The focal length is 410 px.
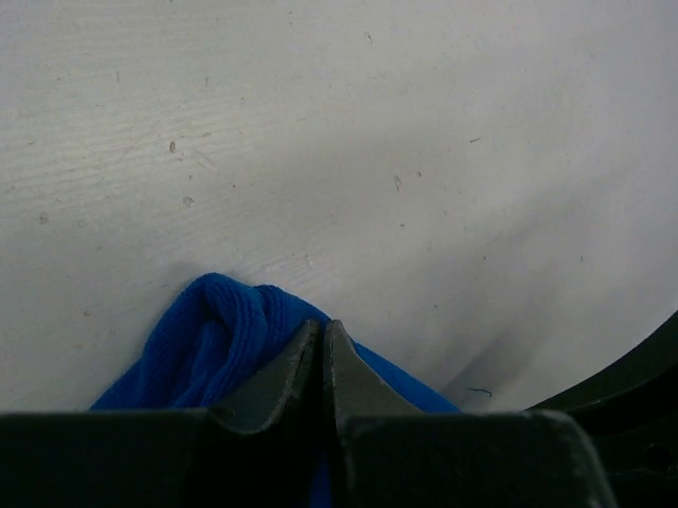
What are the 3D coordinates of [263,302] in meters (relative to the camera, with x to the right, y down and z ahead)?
(-0.029, 0.016, 0.143)

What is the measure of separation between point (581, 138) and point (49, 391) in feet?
1.087

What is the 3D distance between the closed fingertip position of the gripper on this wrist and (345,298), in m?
0.036

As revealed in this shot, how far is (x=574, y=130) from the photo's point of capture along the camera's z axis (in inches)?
11.25

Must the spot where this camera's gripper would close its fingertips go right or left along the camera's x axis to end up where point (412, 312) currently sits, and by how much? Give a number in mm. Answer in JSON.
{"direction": "right", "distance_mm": 41}

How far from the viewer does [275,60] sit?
158mm

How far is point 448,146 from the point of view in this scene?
215mm

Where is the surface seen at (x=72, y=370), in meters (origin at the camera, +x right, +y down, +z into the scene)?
(-0.084, 0.035, 0.126)

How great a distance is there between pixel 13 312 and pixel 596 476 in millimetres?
143

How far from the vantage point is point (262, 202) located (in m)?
0.158

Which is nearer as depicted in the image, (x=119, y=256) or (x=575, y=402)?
(x=119, y=256)

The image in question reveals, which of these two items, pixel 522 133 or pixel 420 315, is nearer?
pixel 420 315

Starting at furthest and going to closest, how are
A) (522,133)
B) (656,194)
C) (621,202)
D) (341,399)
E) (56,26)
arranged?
1. (656,194)
2. (621,202)
3. (522,133)
4. (56,26)
5. (341,399)

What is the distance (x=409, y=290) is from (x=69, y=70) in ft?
0.518

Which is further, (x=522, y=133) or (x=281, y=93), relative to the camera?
(x=522, y=133)

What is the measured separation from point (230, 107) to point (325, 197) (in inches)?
2.00

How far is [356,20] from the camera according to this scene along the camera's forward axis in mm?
178

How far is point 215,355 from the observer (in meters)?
0.136

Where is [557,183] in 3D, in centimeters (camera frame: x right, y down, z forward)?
(14.3, -5.0, 27.6)

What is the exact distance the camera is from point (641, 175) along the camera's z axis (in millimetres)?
351

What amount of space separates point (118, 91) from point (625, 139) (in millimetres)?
363

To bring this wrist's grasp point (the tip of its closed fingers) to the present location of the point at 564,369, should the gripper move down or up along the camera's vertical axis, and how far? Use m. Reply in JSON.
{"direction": "down", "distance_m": 0.057}

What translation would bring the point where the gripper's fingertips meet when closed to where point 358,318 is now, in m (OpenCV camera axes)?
(0.014, 0.003, 0.039)

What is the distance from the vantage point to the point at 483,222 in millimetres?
234

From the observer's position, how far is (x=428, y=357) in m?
0.215

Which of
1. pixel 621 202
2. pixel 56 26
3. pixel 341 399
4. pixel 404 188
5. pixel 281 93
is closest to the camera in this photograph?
pixel 341 399

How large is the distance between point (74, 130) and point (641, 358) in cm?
22.0
